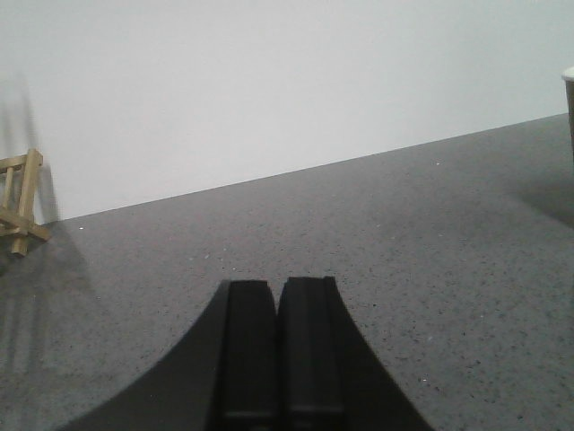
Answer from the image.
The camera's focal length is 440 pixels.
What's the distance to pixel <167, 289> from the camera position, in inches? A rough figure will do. The depth is 17in.
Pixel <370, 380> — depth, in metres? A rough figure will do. The depth is 0.08m.
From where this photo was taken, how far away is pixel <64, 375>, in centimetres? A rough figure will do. Close to 33cm.
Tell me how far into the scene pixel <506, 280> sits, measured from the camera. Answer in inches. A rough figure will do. Depth: 13in.
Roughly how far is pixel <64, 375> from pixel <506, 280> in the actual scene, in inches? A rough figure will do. About 13in, straight-line.
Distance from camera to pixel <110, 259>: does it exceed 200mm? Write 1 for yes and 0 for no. 1
